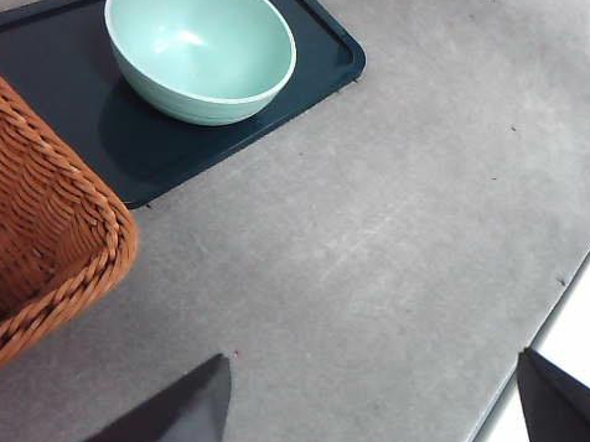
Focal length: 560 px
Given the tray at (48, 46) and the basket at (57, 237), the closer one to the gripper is the basket.
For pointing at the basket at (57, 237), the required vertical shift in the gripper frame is down.
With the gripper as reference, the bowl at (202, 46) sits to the left.
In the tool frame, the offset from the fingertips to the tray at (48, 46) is 22 centimeters left, 5 centimeters up and 30 centimeters forward.
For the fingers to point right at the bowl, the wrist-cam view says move up.
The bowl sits 43 centimeters from the camera.
